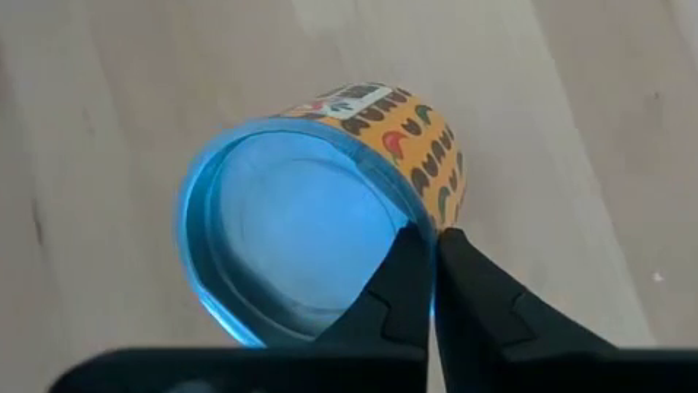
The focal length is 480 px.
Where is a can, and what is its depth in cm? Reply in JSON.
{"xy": [308, 183], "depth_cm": 11.8}
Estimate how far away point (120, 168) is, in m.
0.217
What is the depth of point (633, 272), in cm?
17.7
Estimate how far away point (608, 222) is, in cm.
18.0
